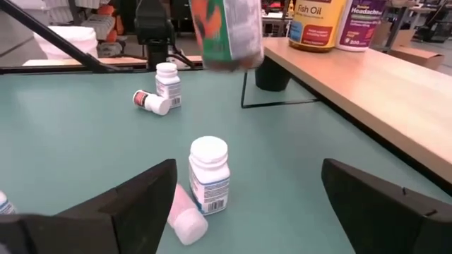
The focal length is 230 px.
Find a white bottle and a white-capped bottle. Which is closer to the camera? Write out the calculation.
White bottle: pixel (209, 168), depth ≈ 23.4 cm
White-capped bottle: pixel (7, 207), depth ≈ 20.4 cm
Depths: 20.4 < 23.4
Closer to the camera: white-capped bottle
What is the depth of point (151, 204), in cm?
7.9
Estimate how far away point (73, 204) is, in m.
0.267
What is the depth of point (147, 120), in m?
0.425
